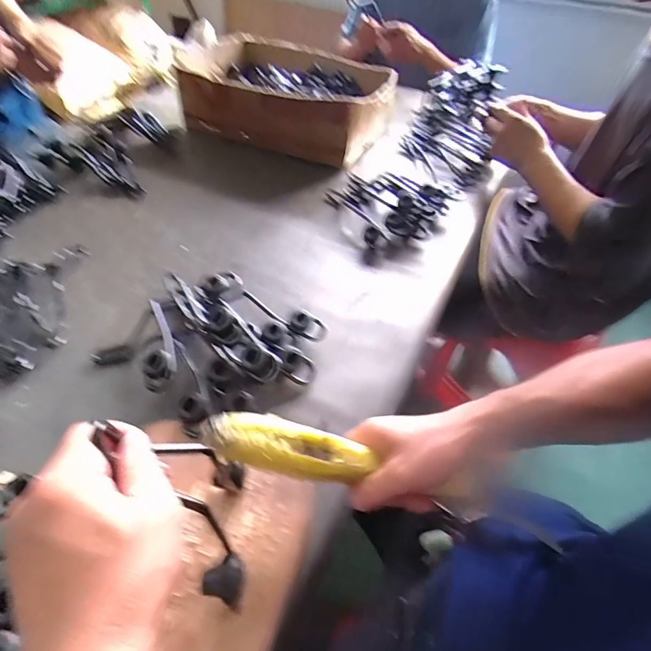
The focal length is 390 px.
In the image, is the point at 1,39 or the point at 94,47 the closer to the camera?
the point at 1,39

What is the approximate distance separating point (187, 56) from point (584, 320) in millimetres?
2478

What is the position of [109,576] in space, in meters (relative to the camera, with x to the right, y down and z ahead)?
(-0.092, 0.107, 0.167)

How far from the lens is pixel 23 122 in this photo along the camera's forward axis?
95.7 cm

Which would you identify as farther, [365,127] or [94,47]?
[94,47]

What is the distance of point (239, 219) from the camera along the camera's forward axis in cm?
68.8

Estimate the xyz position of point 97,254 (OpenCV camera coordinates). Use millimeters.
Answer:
(-348, -108, 600)

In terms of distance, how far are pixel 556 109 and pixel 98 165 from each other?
965 mm

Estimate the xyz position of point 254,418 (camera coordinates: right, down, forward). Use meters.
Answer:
(-0.060, 0.080, 0.335)

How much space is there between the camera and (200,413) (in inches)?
16.45

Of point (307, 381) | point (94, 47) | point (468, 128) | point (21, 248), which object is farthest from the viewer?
point (94, 47)

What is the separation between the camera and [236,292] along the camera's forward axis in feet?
1.724

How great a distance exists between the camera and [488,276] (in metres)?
0.857

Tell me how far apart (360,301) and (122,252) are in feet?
1.242

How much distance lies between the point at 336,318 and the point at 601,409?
1.052 ft

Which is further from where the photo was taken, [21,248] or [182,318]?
[21,248]

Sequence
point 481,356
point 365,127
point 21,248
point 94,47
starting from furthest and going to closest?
point 94,47, point 481,356, point 365,127, point 21,248

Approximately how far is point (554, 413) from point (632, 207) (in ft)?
1.559

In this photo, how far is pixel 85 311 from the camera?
1.734 feet

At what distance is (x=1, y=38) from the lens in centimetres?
63.4

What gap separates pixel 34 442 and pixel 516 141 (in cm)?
91.5

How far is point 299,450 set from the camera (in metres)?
0.329

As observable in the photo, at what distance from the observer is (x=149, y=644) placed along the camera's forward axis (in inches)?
6.50
